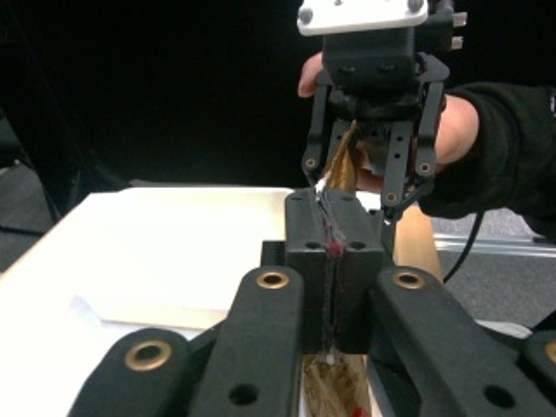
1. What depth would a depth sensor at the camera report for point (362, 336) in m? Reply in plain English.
Seen from the camera, point (362, 336) lies at a depth of 0.084 m.
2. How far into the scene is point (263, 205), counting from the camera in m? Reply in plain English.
The picture puts point (263, 205) at a depth of 0.446 m.
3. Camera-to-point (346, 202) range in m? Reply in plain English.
In this image, the depth of point (346, 202) is roughly 0.102 m.
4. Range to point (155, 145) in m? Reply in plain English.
The distance between the lens and point (155, 145) is 1.293 m.
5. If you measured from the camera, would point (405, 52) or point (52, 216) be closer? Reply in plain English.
Looking at point (405, 52) and point (52, 216), the camera sits closer to point (405, 52).
